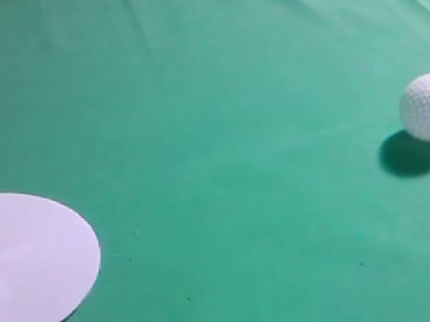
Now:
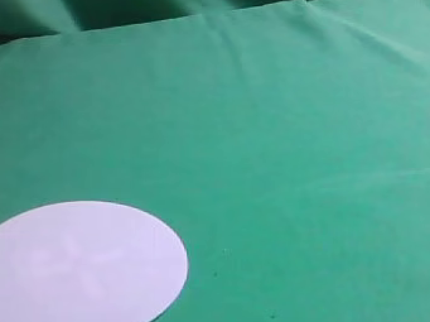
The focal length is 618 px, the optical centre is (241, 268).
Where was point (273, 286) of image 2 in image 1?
[187, 266]
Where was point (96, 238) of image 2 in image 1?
[2, 233]
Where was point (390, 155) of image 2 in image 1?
[296, 115]
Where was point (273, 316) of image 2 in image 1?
[189, 298]
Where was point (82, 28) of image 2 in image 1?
out of view
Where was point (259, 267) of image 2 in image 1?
[172, 247]
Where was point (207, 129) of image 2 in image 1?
[110, 100]
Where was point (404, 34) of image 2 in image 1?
out of view
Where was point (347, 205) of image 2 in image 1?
[256, 172]
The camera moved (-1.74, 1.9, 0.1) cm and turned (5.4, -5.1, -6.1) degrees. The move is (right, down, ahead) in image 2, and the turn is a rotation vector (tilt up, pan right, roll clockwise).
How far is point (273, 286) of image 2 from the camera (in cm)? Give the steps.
Same point in image 1: (187, 266)
Lens distortion: small
Corrected for the turn = (187, 266) rotated by (-5.4, 5.1, 6.1) degrees = (239, 321)
Shift in y = 321 - 286 = 35 px
Pixels from centre = 321 - 268 = 53 px
Depth = (focal length × move down - pixels from centre × move ahead) / shift = (618 × 1.9 - 53 × 0.1) / 35 = (1174.2 - 5.3) / 35 = 1168.9 / 35 = 33.4 cm
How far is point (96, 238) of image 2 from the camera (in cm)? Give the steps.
Same point in image 1: (2, 233)
Lens distortion: small
Corrected for the turn = (2, 233) rotated by (-5.4, 5.1, 6.1) degrees = (66, 270)
Shift in y = 270 - 238 = 32 px
Pixels from centre = 270 - 268 = 2 px
Depth = (focal length × move down - pixels from centre × move ahead) / shift = (618 × 1.9 - 2 × 0.1) / 32 = (1174.2 - 0.2) / 32 = 1174 / 32 = 36.7 cm
